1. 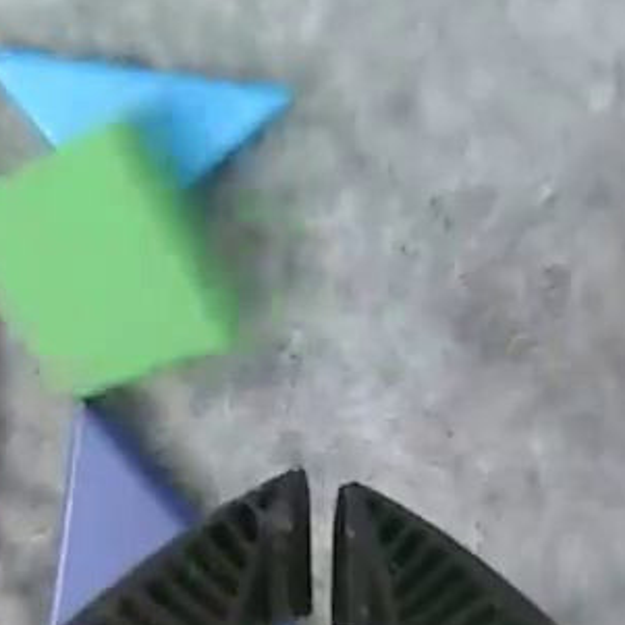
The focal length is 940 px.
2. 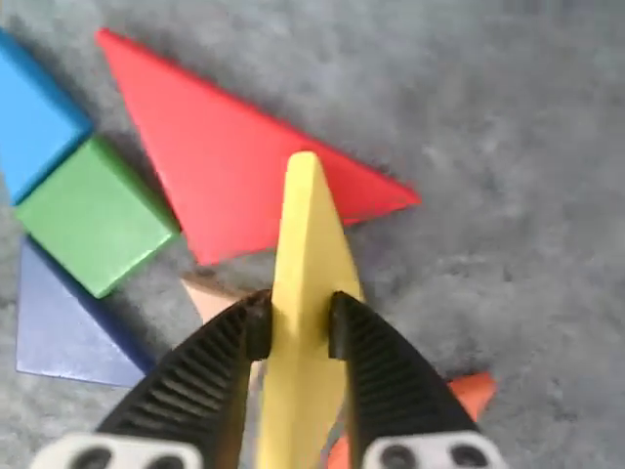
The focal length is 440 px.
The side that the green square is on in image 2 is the left.
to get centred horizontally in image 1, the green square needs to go right.
